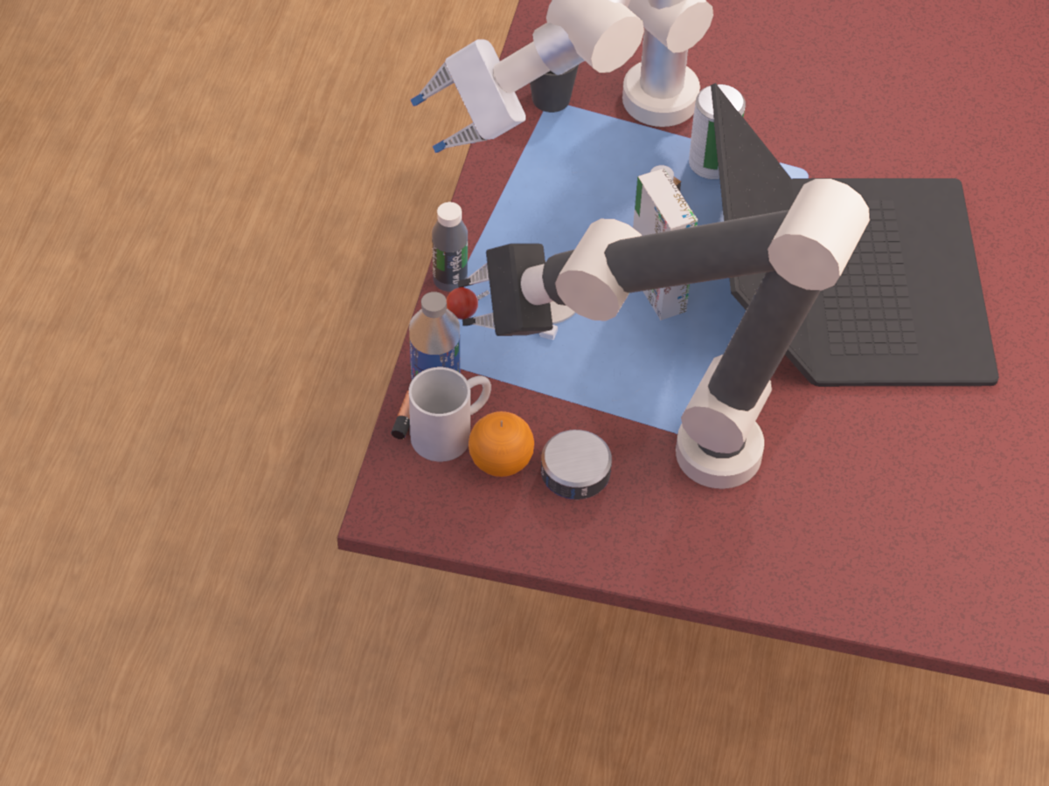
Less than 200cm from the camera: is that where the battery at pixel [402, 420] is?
no
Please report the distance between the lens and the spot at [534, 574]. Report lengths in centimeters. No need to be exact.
roughly 251cm
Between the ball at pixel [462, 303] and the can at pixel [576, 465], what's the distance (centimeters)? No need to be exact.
roughly 24cm
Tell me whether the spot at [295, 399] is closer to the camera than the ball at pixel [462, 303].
no
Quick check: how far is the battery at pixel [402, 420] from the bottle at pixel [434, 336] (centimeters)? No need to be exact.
roughly 12cm
